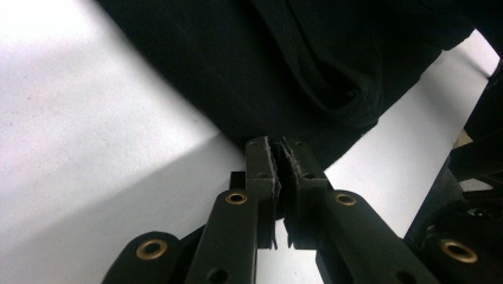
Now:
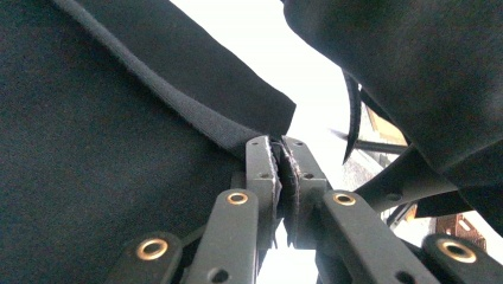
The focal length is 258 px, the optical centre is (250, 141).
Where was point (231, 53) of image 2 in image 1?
out of view
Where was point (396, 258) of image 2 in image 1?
on the gripper
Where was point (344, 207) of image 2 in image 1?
on the gripper
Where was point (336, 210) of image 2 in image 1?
on the gripper
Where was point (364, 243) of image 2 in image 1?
on the gripper
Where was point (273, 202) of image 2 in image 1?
on the gripper
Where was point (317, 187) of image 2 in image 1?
on the gripper
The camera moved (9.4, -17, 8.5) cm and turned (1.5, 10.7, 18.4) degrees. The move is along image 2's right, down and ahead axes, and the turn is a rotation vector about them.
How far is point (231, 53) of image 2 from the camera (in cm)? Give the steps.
Same point in image 1: out of view, so can't triangulate
Depth by eye ≈ 24.4 cm
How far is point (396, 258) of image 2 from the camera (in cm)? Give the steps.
Same point in image 1: it moves with the camera, so can't triangulate
Depth by eye ≈ 5.0 cm
